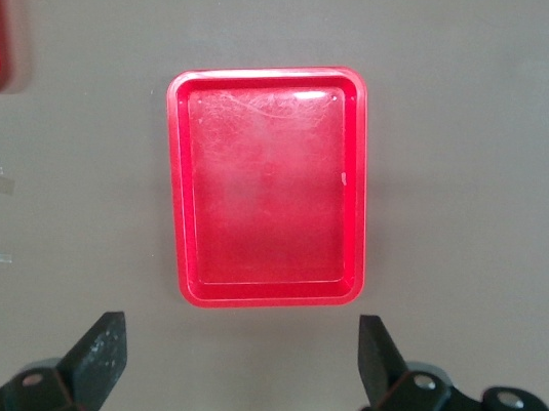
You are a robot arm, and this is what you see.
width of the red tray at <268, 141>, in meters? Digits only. 0.264
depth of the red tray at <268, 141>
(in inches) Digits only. 22.2
